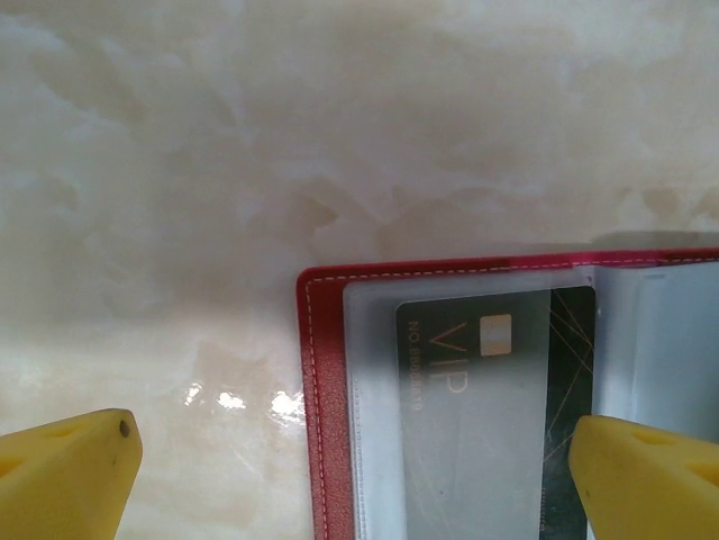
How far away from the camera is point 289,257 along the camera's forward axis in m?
0.123

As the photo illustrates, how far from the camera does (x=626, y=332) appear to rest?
12.3 centimetres

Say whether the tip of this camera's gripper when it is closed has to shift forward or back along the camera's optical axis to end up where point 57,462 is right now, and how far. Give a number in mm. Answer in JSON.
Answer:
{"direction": "back", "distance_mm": 24}

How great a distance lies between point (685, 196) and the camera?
0.402ft

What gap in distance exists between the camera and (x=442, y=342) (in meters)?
0.122

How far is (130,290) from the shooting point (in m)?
0.123

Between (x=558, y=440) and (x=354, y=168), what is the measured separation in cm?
9.7

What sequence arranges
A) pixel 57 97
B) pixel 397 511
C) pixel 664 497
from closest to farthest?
pixel 664 497 < pixel 57 97 < pixel 397 511

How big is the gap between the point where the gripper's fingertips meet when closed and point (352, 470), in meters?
0.049

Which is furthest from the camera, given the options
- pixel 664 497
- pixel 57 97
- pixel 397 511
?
pixel 397 511

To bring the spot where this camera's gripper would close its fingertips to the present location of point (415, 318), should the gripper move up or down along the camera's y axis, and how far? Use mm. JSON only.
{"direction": "up", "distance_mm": 22}

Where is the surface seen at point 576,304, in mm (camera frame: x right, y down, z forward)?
(61, 8, 118)

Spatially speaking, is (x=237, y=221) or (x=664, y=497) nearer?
(x=664, y=497)

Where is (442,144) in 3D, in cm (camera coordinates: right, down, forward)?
(2.4, -3.4, 11.8)

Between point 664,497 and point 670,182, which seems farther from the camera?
point 670,182

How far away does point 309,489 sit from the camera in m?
0.137

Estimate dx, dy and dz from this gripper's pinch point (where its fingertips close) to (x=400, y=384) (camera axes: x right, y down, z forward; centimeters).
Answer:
(1.3, -0.3, 3.2)

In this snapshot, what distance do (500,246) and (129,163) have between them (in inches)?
4.06

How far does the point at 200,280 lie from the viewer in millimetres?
123

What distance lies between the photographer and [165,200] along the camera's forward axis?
0.119m

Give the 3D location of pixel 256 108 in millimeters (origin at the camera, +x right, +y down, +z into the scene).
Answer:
(-25, -43, 115)

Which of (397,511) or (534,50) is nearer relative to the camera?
(534,50)

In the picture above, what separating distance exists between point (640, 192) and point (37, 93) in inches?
6.43

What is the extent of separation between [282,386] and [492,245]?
0.073m

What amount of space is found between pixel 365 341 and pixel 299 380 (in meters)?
0.023

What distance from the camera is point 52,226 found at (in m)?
0.119

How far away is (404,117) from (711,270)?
0.094m
